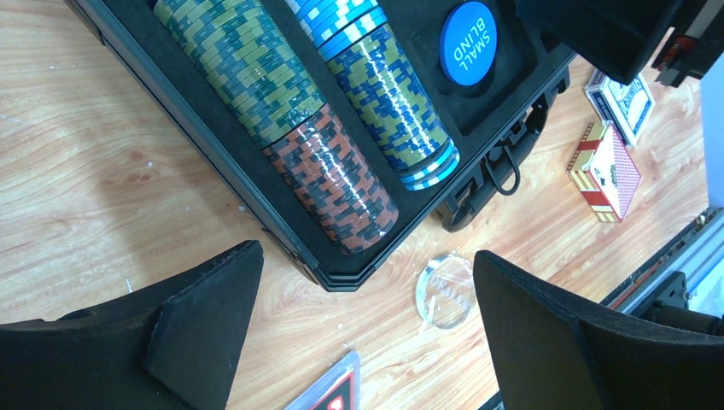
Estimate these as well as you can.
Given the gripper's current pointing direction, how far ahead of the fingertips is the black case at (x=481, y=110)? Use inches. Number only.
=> 5.0
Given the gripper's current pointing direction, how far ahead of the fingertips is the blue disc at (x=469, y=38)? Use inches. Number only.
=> 6.0
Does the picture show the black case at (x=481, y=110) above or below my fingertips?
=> above
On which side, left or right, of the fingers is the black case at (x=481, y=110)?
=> right
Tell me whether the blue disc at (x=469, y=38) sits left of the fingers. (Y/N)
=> N
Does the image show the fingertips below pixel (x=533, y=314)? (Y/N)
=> N
